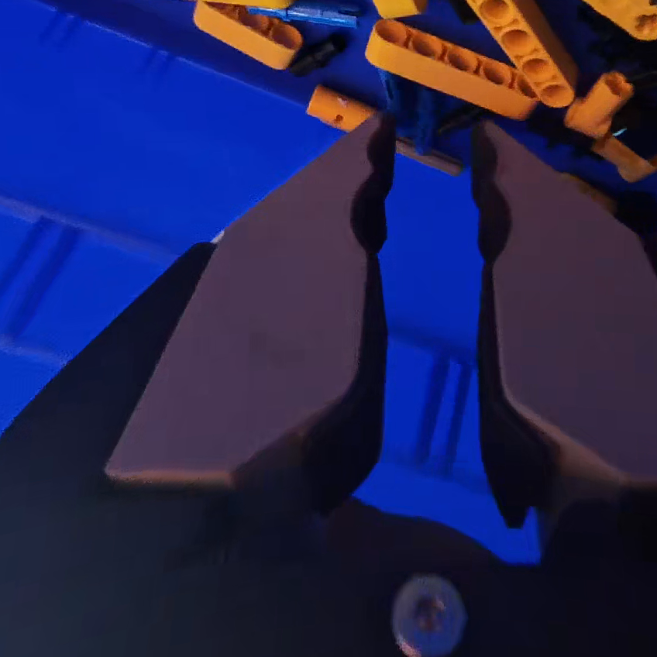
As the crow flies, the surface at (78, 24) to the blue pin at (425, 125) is 89 millimetres.
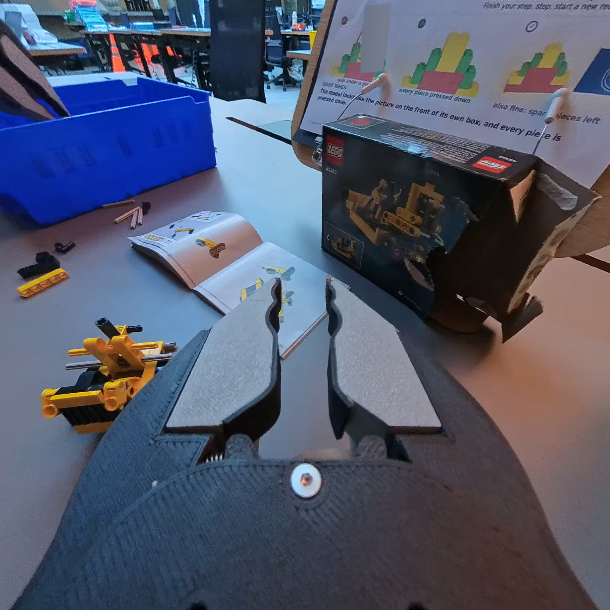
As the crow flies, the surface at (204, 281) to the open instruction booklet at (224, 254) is 38 millimetres.
